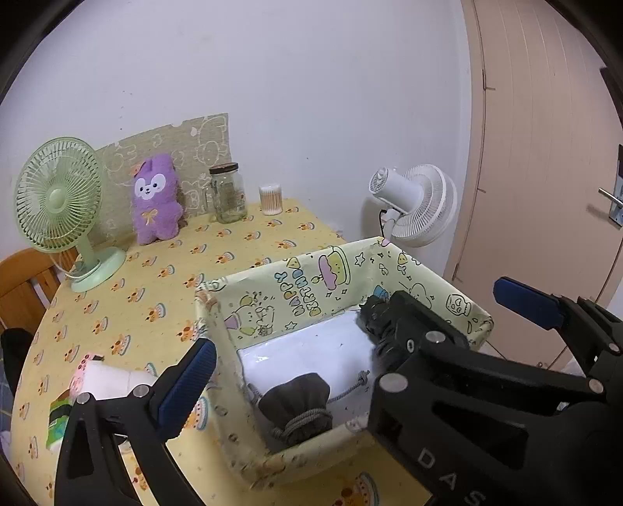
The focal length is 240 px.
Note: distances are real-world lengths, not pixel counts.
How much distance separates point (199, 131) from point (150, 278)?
408mm

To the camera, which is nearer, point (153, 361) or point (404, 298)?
point (404, 298)

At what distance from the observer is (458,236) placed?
1.10m

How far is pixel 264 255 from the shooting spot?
41.8 cm

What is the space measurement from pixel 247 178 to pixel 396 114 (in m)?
0.58

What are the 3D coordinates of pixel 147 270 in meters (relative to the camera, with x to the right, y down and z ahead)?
(-0.332, -0.004, 0.396)

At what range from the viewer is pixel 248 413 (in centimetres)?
13.9

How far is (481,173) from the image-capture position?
84.3cm

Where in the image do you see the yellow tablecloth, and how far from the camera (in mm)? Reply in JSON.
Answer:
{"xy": [148, 288], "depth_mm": 347}

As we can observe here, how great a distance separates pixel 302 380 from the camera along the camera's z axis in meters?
0.17

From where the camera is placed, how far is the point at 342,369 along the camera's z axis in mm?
221

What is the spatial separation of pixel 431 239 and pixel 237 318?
636 millimetres

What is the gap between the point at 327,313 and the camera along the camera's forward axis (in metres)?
0.26

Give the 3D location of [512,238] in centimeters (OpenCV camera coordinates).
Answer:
(88.3, -15.0, 78.8)

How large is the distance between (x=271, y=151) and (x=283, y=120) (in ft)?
0.34

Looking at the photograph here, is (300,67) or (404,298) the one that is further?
(300,67)

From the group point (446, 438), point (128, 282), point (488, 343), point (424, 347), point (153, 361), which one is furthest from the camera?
point (488, 343)

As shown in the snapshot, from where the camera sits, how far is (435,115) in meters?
0.75
